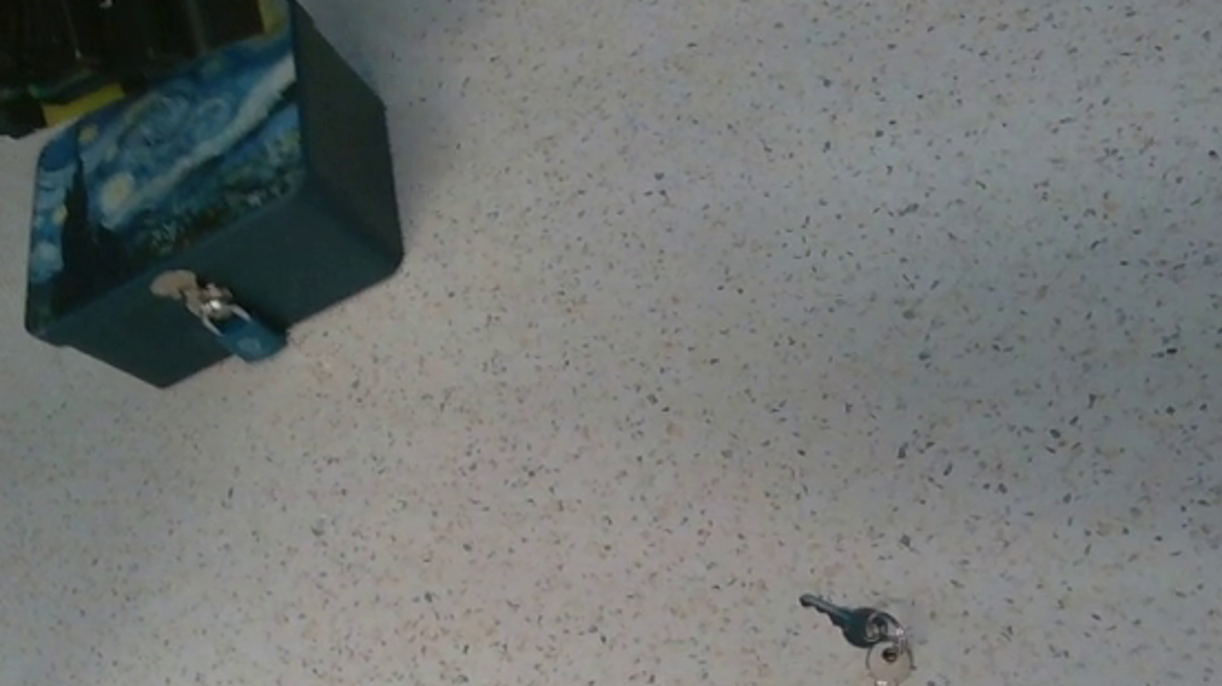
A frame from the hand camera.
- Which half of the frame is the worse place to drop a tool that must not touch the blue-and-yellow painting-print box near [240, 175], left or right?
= left
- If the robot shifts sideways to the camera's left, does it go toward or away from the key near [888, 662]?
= away from
